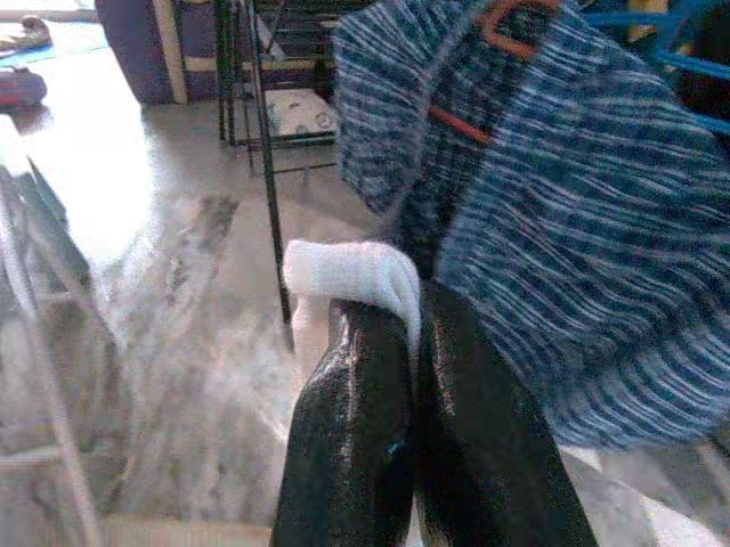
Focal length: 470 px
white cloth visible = yes
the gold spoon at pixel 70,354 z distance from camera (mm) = no gold spoon in view
